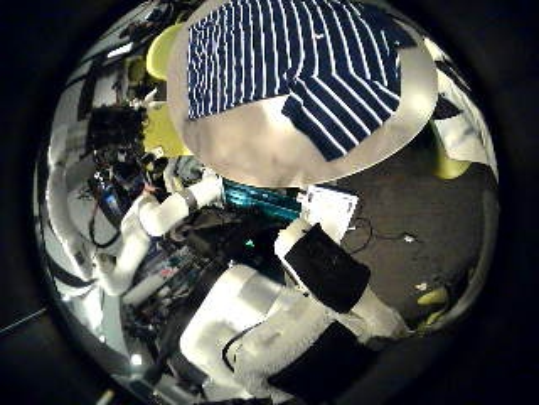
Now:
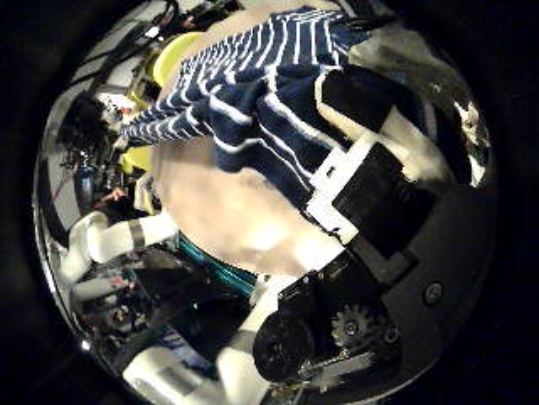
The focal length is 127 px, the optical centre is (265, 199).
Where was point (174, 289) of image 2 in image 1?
[234, 229]
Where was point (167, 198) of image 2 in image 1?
[211, 159]
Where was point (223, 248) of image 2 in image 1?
[273, 174]
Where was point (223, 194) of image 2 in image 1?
[265, 130]
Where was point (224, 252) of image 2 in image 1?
[275, 177]
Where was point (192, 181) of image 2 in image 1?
[234, 131]
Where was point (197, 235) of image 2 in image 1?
[248, 173]
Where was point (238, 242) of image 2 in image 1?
[285, 163]
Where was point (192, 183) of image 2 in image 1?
[235, 132]
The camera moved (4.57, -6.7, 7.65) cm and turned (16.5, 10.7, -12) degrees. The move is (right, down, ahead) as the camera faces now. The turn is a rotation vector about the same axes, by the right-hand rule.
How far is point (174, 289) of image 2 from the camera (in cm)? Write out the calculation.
In image 1: (234, 229)
Lens distortion: too large to triangulate
Estimated depth ≈ 23.4 cm
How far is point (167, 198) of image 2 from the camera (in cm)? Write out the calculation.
In image 1: (211, 159)
Lens distortion: too large to triangulate
Estimated depth ≈ 30.5 cm
